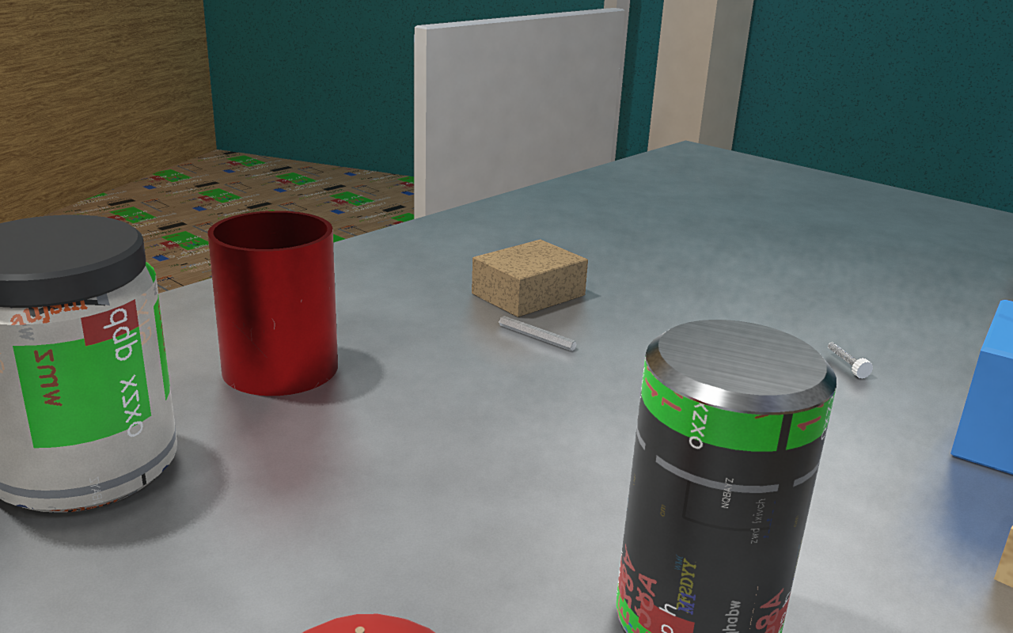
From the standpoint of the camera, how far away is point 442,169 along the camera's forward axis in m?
2.117

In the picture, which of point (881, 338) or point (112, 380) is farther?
point (881, 338)

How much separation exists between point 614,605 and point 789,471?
111mm

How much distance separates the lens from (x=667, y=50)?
11.229 feet

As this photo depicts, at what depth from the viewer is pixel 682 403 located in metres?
0.303

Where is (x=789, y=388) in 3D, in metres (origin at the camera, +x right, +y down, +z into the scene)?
(0.093, 0.024, 0.299)

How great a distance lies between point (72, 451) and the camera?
15.72 inches

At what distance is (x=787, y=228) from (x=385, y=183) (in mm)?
3417

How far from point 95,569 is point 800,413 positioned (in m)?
0.293

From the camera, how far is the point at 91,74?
3641 mm

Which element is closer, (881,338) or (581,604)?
(581,604)

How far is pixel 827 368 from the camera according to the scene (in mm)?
314

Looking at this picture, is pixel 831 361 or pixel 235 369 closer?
pixel 235 369

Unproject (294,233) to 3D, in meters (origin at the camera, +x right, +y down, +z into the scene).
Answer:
(-0.128, -0.050, 0.548)

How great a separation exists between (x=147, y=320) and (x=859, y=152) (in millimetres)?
3579

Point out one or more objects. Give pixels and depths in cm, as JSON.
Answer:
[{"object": "mug", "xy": [275, 301], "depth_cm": 49.6}]

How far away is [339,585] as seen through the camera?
0.381 meters

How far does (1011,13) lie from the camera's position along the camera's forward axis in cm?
323.2
